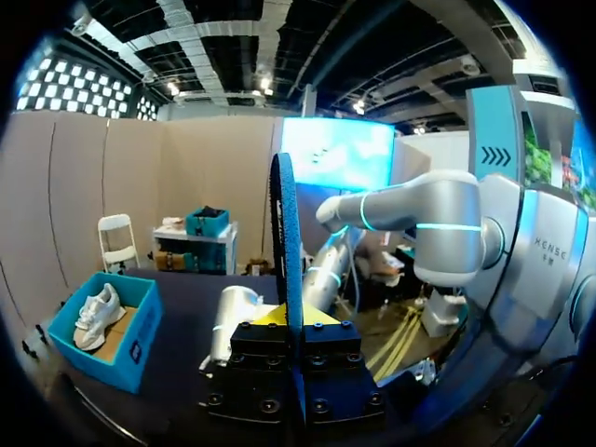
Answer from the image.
**From where this photo was taken, how far away is the surface at column 402, row 146? Report lengths in meters. No need to be exact.**
2.0 m

**the camera and the surface at column 265, row 87 more than 10 m apart? Answer yes or no.**
No

**Work out which of the surface at column 245, row 129 and the surface at column 425, row 187 is closer to the camera.**
The surface at column 425, row 187

**What's the distance from my viewpoint to the surface at column 430, row 347? Report lengths in meters. No need to be exact.**
1.3 m

**What is the distance between the camera and the surface at column 244, row 246? Report lengths in meters. No need to be exact.**
2.3 m

